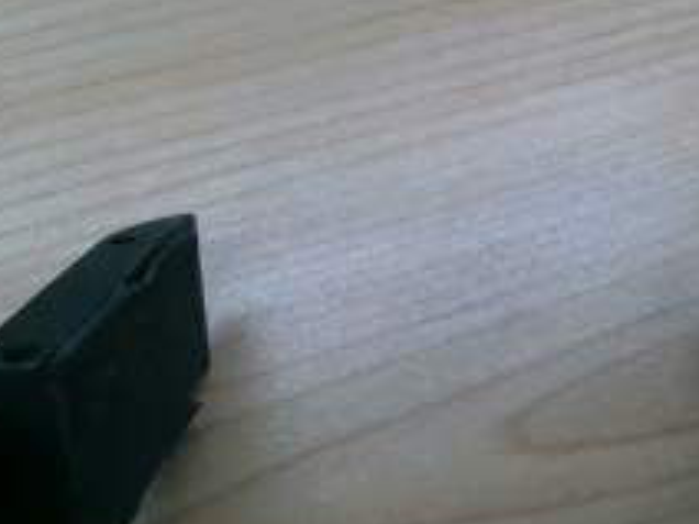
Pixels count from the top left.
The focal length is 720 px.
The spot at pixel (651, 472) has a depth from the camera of 3.8 inches.
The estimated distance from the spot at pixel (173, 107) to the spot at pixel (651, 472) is 3.8 inches.
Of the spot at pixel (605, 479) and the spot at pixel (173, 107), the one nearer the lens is the spot at pixel (605, 479).
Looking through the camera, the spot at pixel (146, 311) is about 3.1 inches away.
